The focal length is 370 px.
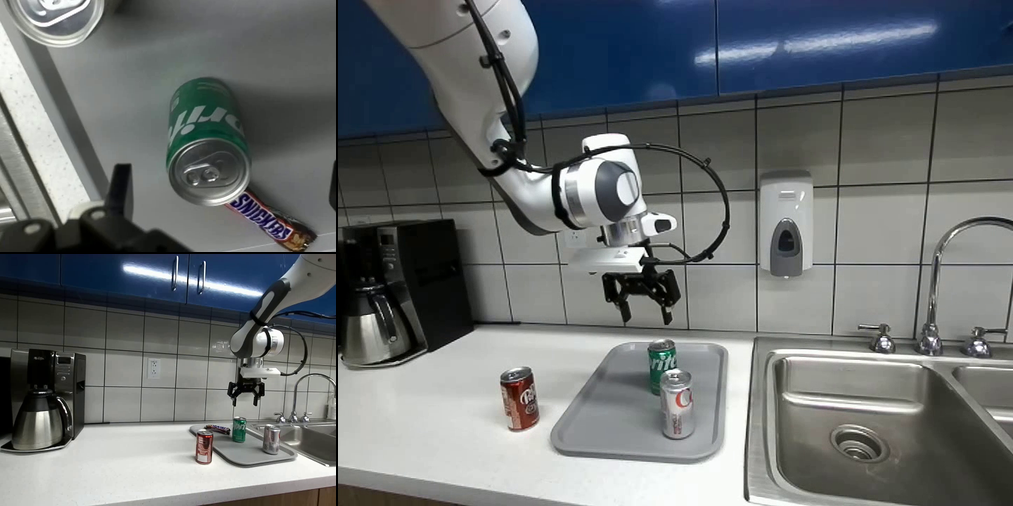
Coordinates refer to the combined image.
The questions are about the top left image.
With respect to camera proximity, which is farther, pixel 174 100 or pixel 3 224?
pixel 3 224

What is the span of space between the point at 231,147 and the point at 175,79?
0.108 meters

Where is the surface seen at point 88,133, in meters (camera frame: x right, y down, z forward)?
(-0.075, 0.007, 0.347)

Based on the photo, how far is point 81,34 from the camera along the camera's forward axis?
197 millimetres

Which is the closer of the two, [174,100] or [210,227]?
[174,100]

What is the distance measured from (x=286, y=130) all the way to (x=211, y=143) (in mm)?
132

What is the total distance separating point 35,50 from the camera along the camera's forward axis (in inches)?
12.20

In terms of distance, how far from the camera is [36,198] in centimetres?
38.6

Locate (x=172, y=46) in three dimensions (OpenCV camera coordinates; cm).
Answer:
(0.4, -6.5, 30.5)

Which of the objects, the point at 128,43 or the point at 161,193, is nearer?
the point at 128,43

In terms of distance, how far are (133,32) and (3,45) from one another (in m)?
0.112

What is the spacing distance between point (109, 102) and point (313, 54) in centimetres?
17.5

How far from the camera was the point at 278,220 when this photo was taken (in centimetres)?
35.9

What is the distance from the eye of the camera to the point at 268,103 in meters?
0.324

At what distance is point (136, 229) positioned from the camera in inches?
4.19

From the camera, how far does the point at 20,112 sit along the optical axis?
343 mm

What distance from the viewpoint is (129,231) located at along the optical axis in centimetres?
10.4
